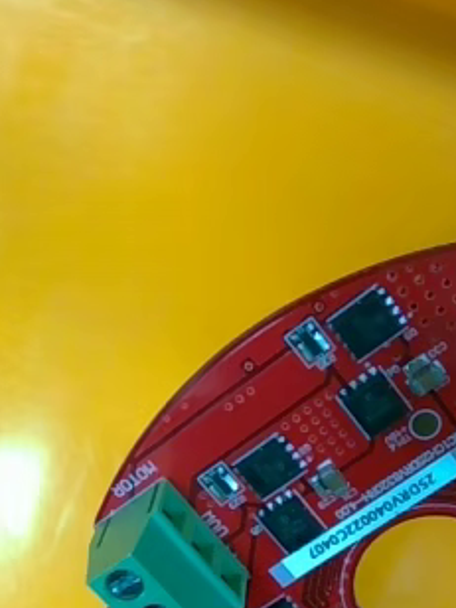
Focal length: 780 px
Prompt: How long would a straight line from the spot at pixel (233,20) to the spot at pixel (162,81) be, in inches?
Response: I'd say 0.7 inches.

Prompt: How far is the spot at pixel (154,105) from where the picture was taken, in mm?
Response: It's roughly 152 millimetres from the lens.

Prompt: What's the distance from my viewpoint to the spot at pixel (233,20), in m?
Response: Looks like 0.147 metres.

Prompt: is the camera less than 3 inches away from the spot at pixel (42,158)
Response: no

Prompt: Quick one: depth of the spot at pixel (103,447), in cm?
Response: It's about 18.1 centimetres away.

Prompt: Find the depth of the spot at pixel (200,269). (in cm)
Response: Somewhere near 16.4 centimetres.

